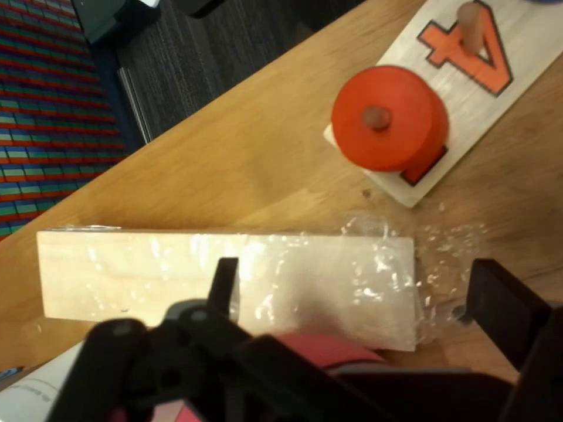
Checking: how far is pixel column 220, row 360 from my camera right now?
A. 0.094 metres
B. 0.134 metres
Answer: A
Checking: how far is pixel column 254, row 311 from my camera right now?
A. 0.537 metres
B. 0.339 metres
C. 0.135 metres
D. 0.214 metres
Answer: D
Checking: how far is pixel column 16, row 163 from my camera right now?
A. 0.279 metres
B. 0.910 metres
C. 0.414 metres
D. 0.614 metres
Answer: B
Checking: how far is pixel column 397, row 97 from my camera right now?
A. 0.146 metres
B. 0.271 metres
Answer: A
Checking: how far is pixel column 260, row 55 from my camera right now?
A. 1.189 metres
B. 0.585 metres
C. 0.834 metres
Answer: A
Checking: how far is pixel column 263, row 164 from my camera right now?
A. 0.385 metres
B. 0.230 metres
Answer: B
